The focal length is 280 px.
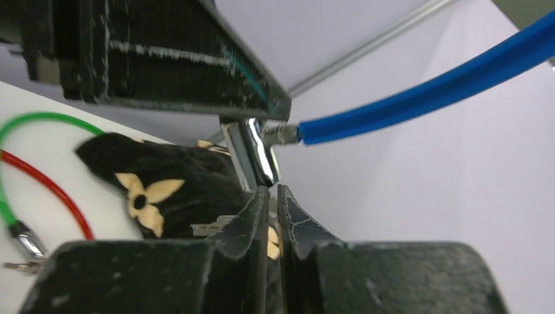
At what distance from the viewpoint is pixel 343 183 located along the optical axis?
2.550ft

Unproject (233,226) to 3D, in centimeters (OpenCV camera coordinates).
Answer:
(-1.3, 2.2, 8.9)

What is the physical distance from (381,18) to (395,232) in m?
0.557

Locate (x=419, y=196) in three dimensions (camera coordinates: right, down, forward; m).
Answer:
(0.356, 0.096, 0.699)

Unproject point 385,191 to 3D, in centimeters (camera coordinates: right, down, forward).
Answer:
(28.5, 8.6, 73.2)

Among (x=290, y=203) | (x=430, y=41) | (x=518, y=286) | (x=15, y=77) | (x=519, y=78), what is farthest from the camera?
(x=430, y=41)

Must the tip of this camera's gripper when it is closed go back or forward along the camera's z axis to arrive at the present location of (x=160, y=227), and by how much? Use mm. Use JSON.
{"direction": "forward", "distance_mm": 400}

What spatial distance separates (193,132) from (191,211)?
1.295ft

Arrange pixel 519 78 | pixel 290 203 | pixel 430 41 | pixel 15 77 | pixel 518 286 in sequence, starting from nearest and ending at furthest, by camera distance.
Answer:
pixel 290 203, pixel 15 77, pixel 518 286, pixel 519 78, pixel 430 41

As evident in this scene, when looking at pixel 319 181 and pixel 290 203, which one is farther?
pixel 319 181

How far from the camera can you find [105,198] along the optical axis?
54.5 centimetres

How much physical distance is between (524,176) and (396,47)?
17.72 inches

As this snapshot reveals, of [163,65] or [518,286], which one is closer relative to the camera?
[163,65]

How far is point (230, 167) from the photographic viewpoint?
2.147 feet

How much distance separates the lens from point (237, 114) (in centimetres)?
13.3

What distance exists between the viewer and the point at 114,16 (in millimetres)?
106

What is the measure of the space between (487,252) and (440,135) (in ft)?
0.939

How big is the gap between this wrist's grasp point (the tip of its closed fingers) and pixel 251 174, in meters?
0.014

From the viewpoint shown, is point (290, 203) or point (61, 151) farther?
point (61, 151)

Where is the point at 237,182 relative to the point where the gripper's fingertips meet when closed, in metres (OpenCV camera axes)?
(-0.085, 0.037, 0.485)

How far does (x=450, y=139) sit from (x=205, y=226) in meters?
0.616

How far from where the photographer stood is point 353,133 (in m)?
0.128

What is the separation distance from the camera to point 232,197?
0.597 metres

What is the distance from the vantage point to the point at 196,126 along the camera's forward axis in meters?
0.869

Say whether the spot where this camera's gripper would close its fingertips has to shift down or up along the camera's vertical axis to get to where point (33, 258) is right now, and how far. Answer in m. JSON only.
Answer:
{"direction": "down", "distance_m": 0.123}

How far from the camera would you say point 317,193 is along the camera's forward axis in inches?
31.45
